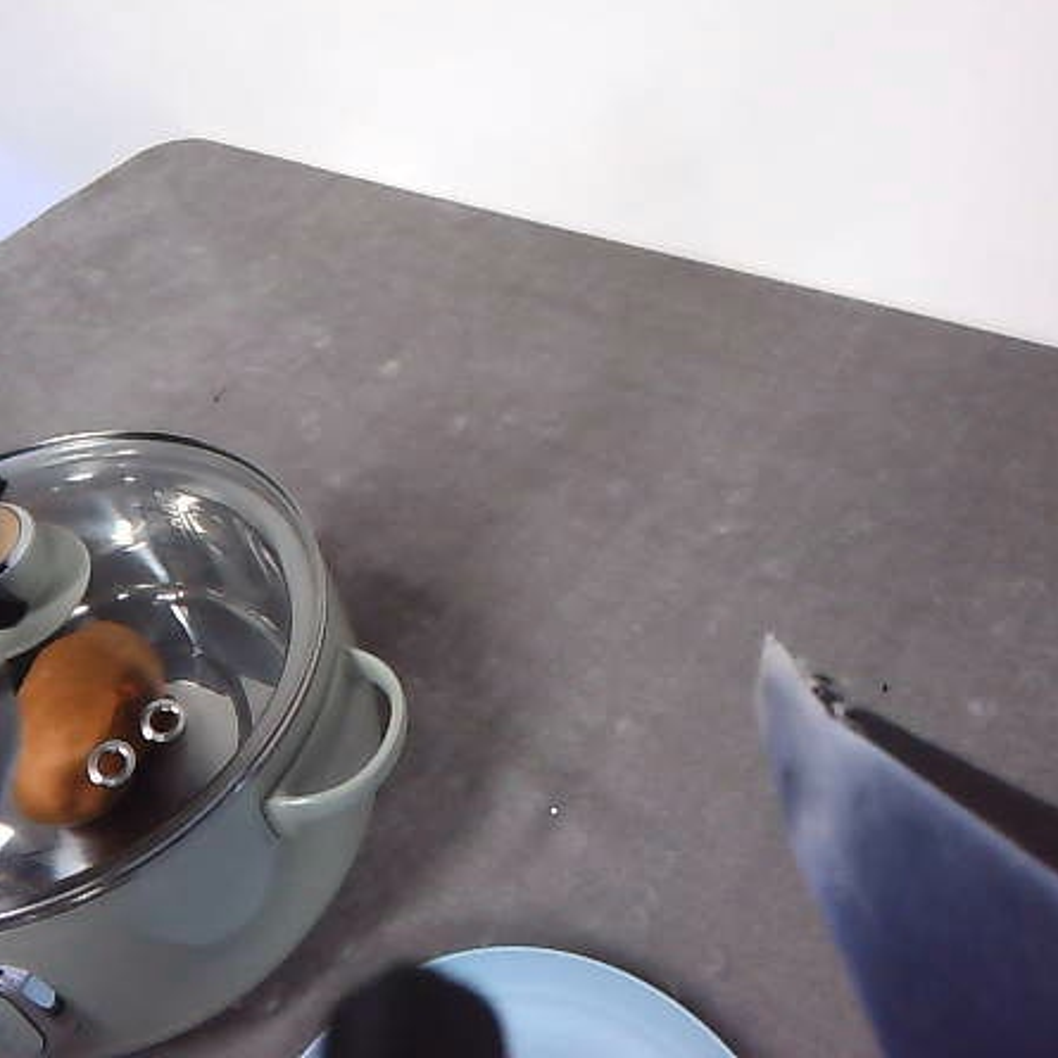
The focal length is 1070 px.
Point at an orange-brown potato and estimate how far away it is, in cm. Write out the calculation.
Position in the image: (89, 683)
Opposite edges: (47, 821), (113, 623)
Size in the image = √((113 − 47)² + (821 − 623)²) = 209 px
Actual size ≈ 8.7 cm
Depth = focal length × actual size / size in the image = 1070 × 8.7 / 209 = 44.5 cm
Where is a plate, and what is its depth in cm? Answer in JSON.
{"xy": [564, 1004], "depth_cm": 41.7}
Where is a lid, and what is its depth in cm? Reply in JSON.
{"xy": [200, 548], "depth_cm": 50.5}
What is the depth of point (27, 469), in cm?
49.6
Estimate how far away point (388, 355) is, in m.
0.751
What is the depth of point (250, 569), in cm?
48.6
